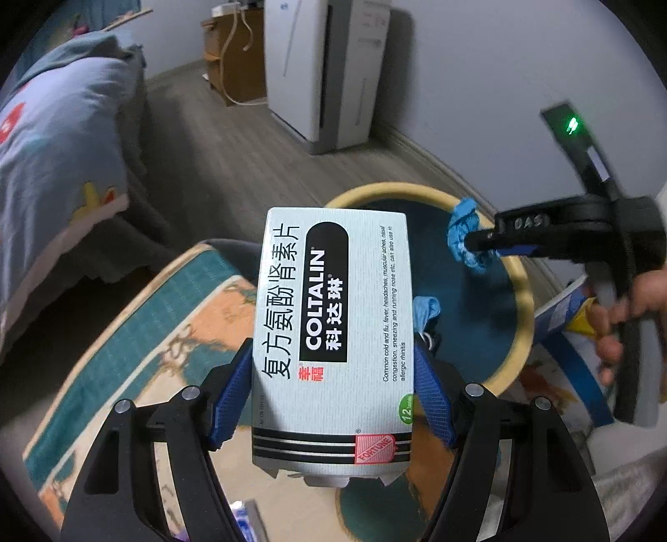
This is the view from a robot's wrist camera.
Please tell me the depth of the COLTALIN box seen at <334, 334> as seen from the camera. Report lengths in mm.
105mm

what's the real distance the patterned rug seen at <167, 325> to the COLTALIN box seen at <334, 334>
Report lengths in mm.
196mm

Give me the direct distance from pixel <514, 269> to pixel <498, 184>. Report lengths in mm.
434mm

